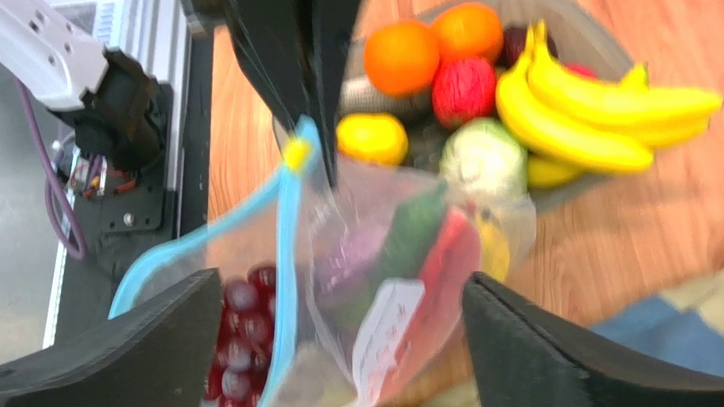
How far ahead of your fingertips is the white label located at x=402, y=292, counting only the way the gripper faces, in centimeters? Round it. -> 8 centimeters.
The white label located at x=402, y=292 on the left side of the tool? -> Nope.
